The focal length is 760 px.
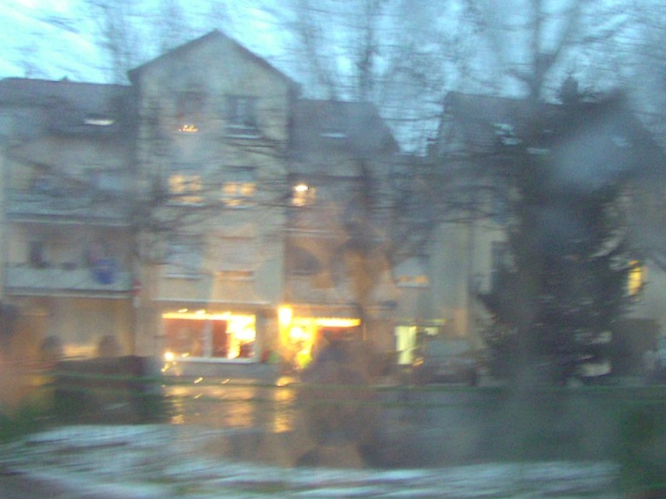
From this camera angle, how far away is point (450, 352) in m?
20.8

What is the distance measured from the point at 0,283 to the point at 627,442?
1080 inches

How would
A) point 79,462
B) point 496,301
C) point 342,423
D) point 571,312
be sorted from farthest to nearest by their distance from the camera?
point 496,301 → point 571,312 → point 342,423 → point 79,462

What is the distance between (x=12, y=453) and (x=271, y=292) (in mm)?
23035

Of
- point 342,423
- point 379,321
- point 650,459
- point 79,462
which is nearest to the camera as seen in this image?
point 650,459

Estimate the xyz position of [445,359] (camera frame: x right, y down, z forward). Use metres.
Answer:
(3.09, 2.93, 20.79)

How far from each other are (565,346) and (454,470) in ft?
38.9

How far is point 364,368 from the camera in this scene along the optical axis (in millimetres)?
9257

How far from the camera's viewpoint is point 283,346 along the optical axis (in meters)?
30.6

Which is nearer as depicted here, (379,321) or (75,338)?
(75,338)

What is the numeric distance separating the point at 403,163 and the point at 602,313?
8481 mm

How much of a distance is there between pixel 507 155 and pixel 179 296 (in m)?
22.5

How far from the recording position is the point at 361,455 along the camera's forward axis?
8.92 meters

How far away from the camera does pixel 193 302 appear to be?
96.9ft

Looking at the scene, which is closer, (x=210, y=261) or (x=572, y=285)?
(x=572, y=285)

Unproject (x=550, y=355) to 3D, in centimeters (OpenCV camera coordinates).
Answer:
(529, 250, 1838)

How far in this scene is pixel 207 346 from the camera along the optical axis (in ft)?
97.4

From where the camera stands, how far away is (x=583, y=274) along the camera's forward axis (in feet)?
57.6

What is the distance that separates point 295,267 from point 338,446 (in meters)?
24.7

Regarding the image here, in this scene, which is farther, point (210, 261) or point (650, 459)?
point (210, 261)

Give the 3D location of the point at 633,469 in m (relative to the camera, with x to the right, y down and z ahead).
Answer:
(2.62, 1.85, 6.49)

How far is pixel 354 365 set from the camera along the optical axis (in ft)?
29.9

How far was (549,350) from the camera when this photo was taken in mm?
18275
